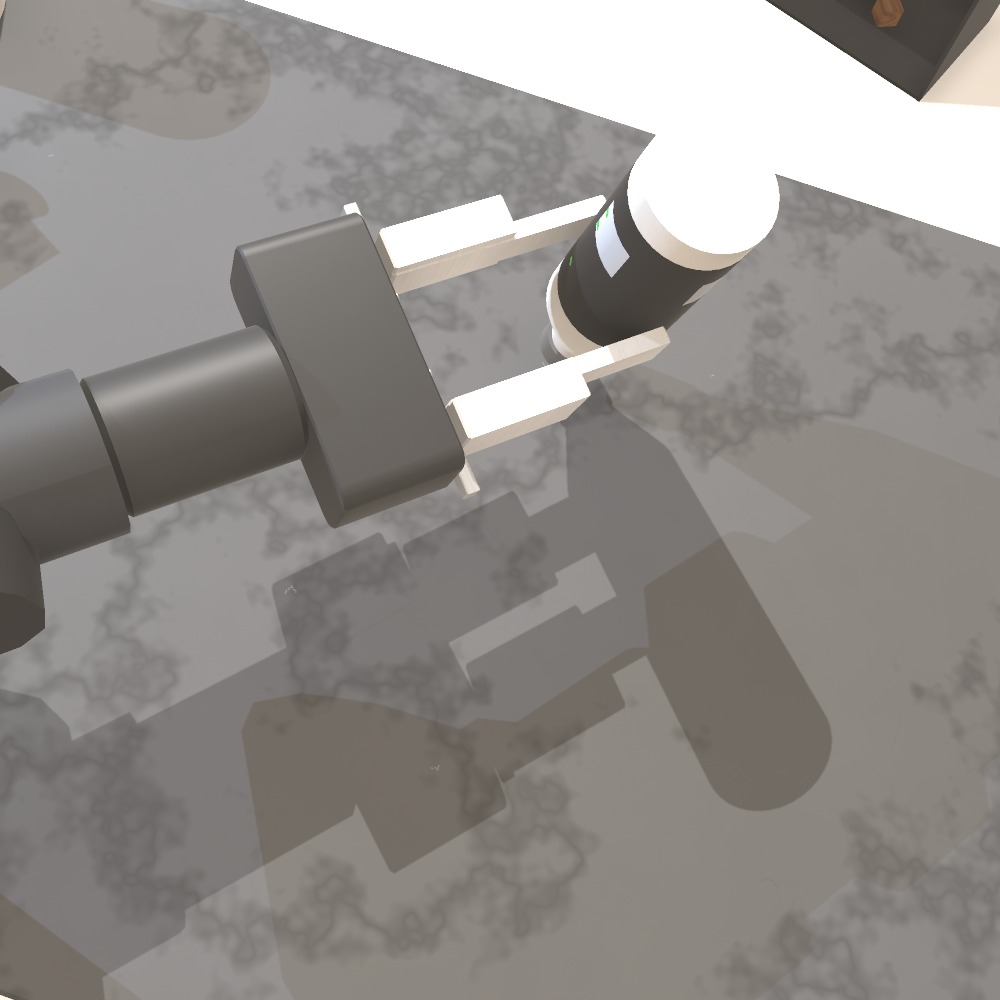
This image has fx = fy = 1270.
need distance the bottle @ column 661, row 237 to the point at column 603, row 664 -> Roughly 21.3 cm in a straight line.
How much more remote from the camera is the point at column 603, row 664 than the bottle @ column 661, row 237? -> Looks like 11.9 cm.
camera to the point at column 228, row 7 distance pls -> 73.0 cm or so.
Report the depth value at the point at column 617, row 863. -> The depth is 56.1 cm.
